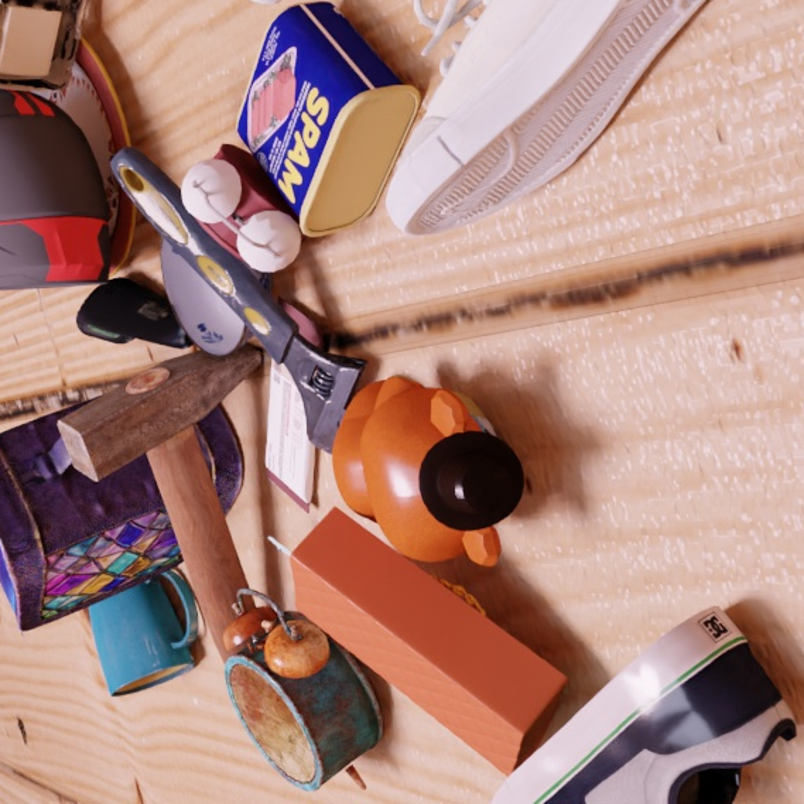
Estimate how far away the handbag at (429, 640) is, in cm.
80.9
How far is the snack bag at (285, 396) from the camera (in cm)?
94.5
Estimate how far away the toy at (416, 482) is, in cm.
76.8
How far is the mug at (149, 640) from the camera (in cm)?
120.0
